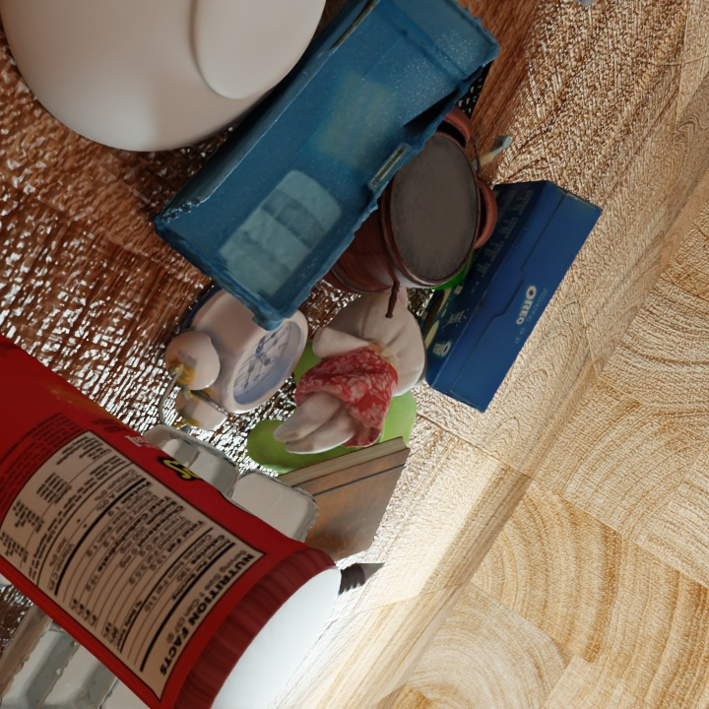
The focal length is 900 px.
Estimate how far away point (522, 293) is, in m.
0.816
